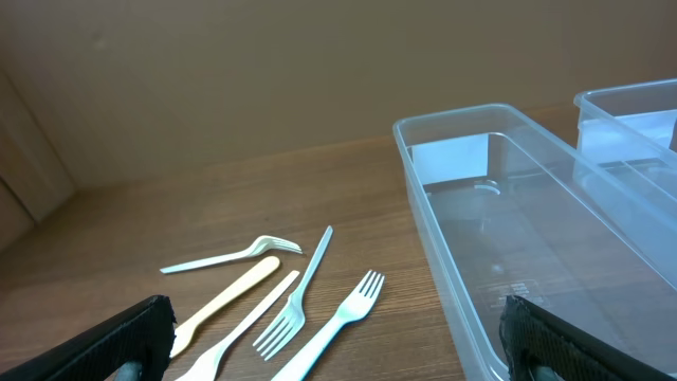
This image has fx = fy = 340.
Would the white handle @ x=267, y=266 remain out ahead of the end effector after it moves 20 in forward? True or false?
false

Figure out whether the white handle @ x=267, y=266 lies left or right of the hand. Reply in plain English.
Hmm, left.

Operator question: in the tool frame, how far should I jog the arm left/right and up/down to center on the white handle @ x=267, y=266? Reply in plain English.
Move 3.0 in left and 6.4 in down.

